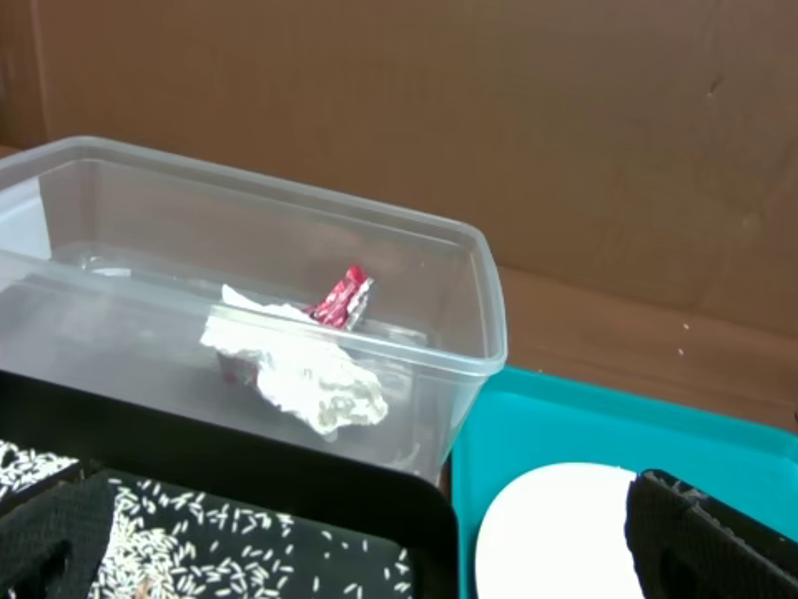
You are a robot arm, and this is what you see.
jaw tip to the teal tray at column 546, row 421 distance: 12.9 inches
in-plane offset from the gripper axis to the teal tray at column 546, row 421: 5.0 inches to the right; 7.0 inches down
